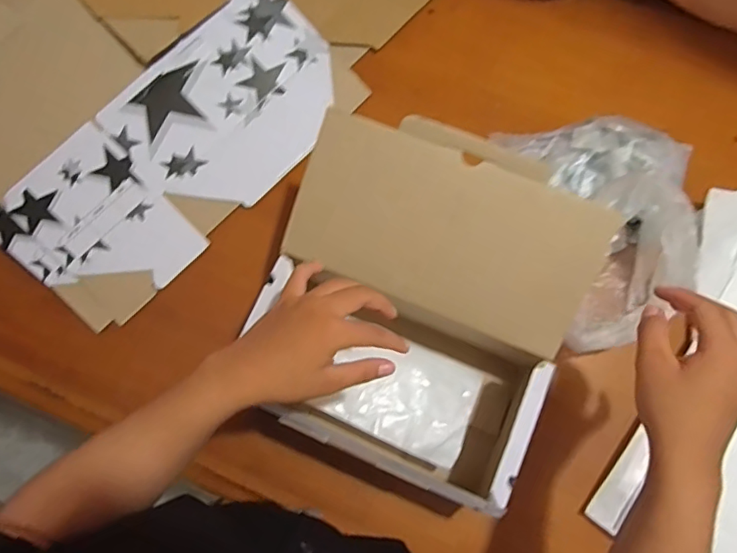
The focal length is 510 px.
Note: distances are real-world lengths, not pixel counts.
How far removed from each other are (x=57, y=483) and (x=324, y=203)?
304 mm

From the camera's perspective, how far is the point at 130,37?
587 mm

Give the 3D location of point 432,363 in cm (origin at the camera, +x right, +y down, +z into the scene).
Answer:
(6.9, 9.4, 55.9)

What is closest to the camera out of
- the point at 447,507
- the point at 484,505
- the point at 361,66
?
the point at 484,505

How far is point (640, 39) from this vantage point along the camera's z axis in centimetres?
70.1

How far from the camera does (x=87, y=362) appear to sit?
0.575 metres

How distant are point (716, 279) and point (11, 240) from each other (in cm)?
80.4

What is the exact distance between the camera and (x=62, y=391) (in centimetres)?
56.7

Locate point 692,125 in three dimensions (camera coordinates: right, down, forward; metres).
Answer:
(0.407, -0.190, 0.669)

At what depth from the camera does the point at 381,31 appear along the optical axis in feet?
2.196

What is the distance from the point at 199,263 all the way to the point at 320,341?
0.975ft

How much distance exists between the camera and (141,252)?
0.594m

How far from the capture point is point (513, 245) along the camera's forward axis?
1.553 feet

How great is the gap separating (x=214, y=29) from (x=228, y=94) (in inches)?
3.14

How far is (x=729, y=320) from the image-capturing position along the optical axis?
36.8 centimetres

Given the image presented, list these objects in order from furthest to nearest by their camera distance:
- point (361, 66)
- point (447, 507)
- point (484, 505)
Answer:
point (361, 66), point (447, 507), point (484, 505)

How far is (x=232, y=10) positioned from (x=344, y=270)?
1.240ft

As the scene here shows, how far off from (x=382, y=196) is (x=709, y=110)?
1.597ft

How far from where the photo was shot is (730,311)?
0.379m

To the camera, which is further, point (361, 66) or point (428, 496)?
point (361, 66)

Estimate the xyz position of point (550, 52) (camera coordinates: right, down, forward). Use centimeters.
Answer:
(24.0, -29.5, 68.9)

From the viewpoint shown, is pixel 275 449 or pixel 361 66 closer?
pixel 275 449

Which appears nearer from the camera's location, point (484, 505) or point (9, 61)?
point (484, 505)
